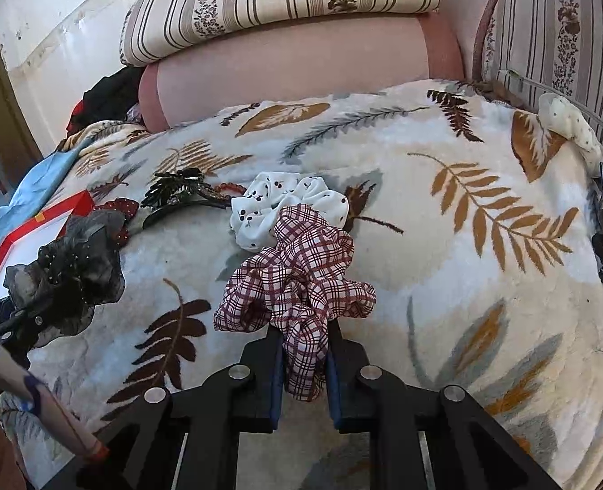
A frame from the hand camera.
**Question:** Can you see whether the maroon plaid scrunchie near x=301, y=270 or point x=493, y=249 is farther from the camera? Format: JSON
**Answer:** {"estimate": "point x=493, y=249"}

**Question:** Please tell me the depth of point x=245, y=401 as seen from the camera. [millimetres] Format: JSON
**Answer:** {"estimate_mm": 66}

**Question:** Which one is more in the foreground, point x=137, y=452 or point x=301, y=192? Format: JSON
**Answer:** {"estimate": "point x=137, y=452"}

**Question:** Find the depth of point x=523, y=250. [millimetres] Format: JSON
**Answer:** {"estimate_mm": 160}

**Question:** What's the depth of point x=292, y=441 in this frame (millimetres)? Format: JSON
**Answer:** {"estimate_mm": 111}

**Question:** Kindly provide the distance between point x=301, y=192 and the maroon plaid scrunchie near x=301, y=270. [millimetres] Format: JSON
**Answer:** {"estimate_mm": 109}

